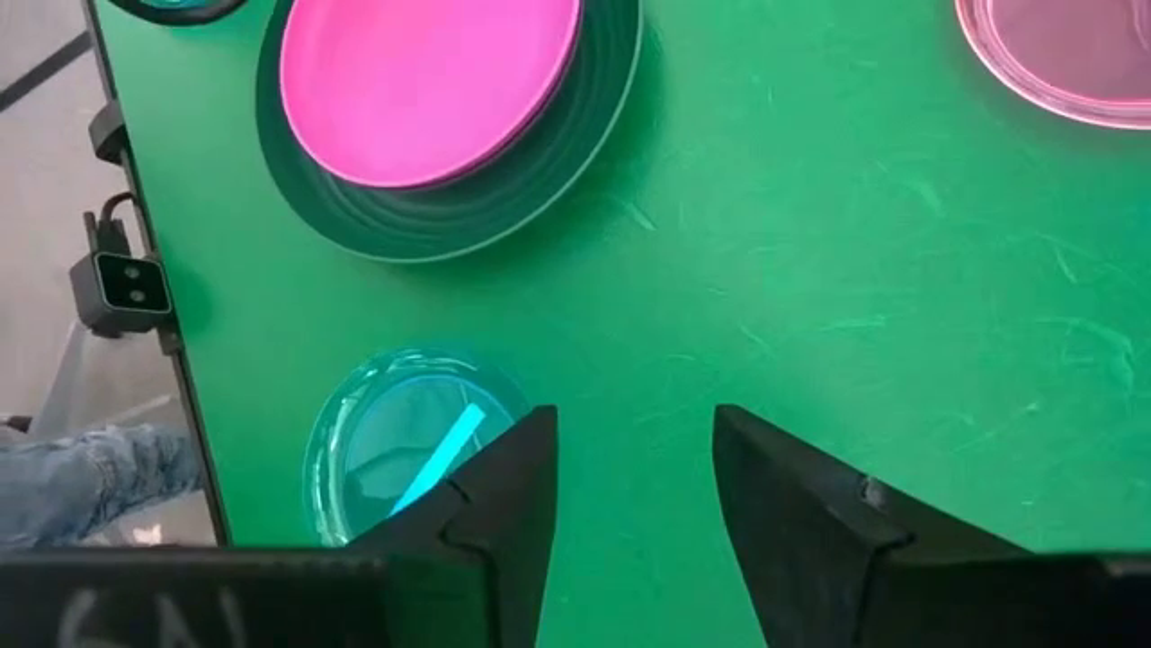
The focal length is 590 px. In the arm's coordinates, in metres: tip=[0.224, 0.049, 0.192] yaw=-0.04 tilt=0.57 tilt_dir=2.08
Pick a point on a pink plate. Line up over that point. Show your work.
Pink plate: at (418, 78)
Where the gripper would land: (723, 409)
Gap right in the picture ≈ -0.163 m
Gap up in the picture ≈ 0.187 m
Picture right, in the arm's axes = (cos(yaw), sin(yaw)) = (cos(-0.04), sin(-0.04)) = (0.999, -0.040)
Picture up, in the arm's axes = (-sin(yaw), cos(yaw)) = (0.040, 0.999)
Move = gap right × picture right + gap up × picture up = -0.163 × (0.999, -0.040) + 0.187 × (0.040, 0.999) = (-0.155, 0.193) m
New position = tip + move = (0.224, 0.049) + (-0.155, 0.193) = (0.069, 0.242) m
Distance to move = √((-0.155)² + 0.193²) = 0.248 m
Lined up to begin with (within 0.02 m)? 0.248 ≥ 0.02, so no
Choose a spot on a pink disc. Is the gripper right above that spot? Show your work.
Pink disc: at (1065, 47)
Where the gripper would land: (723, 409)
Gap right in the picture ≈ 0.158 m
Gap up in the picture ≈ 0.166 m
Picture right, in the arm's axes = (cos(yaw), sin(yaw)) = (cos(-0.04), sin(-0.04)) = (0.999, -0.040)
Picture up, in the arm's axes = (-sin(yaw), cos(yaw)) = (0.040, 0.999)
Move = gap right × picture right + gap up × picture up = 0.158 × (0.999, -0.040) + 0.166 × (0.040, 0.999) = (0.164, 0.160) m
New position = tip + move = (0.224, 0.049) + (0.164, 0.160) = (0.388, 0.209) m
Distance to move = √(0.164² + 0.160²) = 0.229 m
Lined up (within 0.02 m)? 0.229 ≥ 0.02, so no
